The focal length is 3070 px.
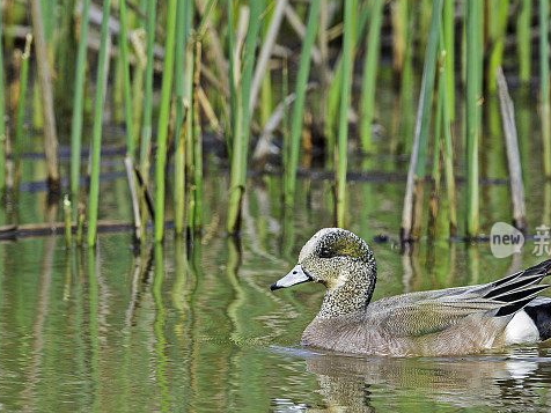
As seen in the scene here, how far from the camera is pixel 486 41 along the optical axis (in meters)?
25.1

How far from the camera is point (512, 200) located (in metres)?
15.4

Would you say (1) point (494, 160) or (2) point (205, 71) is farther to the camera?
(1) point (494, 160)

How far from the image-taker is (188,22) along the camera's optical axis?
534 inches

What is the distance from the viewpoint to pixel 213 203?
1761cm

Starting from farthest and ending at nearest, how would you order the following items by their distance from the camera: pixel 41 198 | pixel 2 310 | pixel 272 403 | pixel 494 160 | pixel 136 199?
1. pixel 494 160
2. pixel 41 198
3. pixel 136 199
4. pixel 2 310
5. pixel 272 403

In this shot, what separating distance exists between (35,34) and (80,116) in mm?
872

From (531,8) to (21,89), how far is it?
10590 millimetres

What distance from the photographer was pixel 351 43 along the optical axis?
1411cm

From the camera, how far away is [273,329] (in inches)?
471

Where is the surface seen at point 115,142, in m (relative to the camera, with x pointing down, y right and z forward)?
(-0.44, -1.11, 21.29)

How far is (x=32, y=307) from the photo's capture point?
494 inches

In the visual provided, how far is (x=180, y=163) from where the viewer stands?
47.7 ft

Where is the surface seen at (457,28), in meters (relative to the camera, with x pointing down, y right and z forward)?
(-1.54, 1.57, 26.56)

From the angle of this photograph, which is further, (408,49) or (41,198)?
(408,49)

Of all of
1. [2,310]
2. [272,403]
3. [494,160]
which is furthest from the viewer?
[494,160]

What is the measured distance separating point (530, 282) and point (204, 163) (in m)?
8.85

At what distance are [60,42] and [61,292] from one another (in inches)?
320

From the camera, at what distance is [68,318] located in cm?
1215

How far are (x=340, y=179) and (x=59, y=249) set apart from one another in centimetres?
152

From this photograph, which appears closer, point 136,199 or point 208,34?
point 136,199

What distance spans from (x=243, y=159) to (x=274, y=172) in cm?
521

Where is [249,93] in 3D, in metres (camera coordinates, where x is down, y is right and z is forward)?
(-0.53, -0.12, 14.33)
